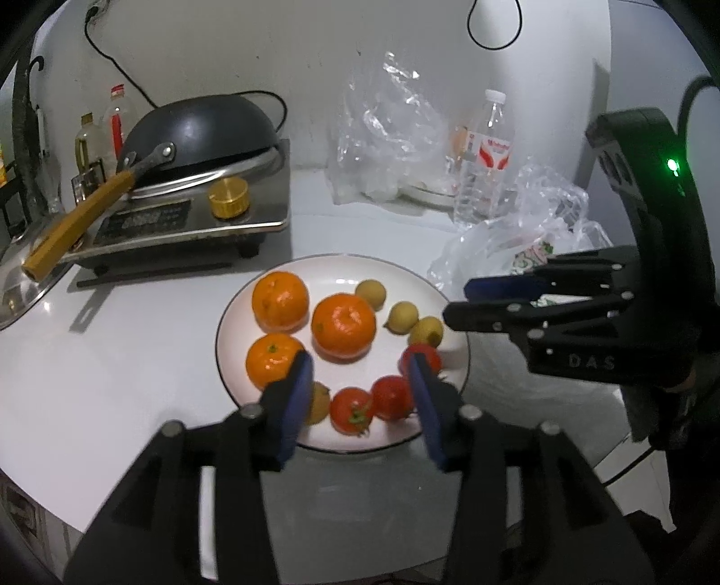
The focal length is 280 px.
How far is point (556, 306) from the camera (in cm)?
10.3
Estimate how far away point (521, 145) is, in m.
0.64
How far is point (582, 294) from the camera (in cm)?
13.3
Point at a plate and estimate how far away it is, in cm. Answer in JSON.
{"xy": [328, 275], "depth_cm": 24.9}
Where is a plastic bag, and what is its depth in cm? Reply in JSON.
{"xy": [388, 139], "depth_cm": 34.1}
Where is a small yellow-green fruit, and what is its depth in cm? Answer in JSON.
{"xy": [428, 330], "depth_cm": 19.5}
